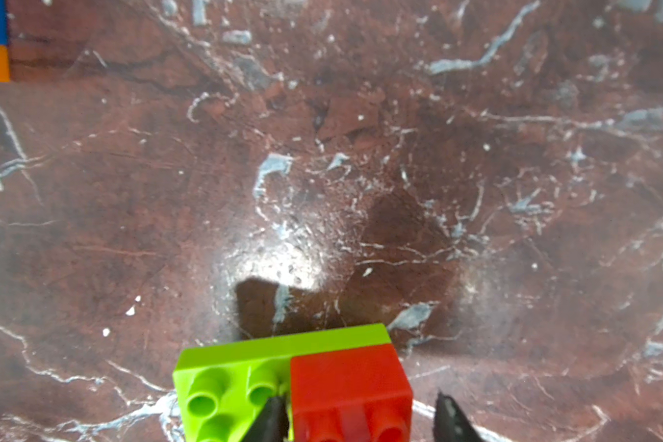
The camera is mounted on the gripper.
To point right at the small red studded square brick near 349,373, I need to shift 0.00 m left and 0.01 m up.
